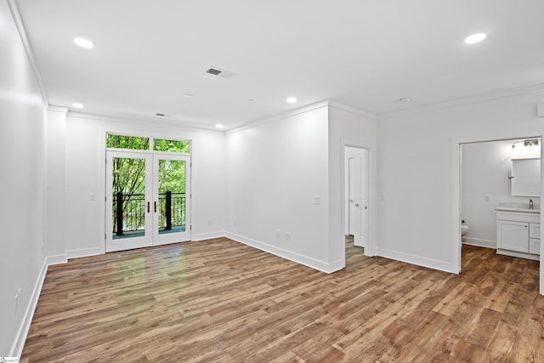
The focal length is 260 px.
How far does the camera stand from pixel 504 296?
3.34m

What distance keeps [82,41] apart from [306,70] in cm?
231

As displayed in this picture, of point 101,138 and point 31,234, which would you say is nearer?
point 31,234

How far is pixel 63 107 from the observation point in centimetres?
471

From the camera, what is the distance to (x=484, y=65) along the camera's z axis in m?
2.93

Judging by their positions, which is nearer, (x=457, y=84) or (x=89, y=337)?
(x=89, y=337)

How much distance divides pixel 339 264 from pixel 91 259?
455cm

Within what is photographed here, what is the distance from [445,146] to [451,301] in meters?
2.42

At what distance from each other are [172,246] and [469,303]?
535 centimetres

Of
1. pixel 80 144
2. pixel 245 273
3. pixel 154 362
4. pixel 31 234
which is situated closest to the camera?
pixel 154 362

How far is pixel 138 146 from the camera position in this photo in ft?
21.8

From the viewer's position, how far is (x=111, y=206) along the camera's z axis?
5.42 m

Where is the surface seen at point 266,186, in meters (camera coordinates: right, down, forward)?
(-0.12, 0.11, 5.53)

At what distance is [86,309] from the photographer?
2.99m

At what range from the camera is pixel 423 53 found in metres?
2.69

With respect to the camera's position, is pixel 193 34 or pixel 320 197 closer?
pixel 193 34

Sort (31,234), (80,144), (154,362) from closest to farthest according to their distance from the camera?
(154,362) → (31,234) → (80,144)

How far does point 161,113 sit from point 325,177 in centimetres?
343

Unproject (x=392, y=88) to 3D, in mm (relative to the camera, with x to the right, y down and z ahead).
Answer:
(1713, -1319, 3701)

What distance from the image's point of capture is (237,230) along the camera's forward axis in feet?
21.2

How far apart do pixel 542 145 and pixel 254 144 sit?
4.68m

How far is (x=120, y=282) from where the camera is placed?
380 centimetres

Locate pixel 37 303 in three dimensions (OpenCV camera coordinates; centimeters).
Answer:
(-281, 146, 312)
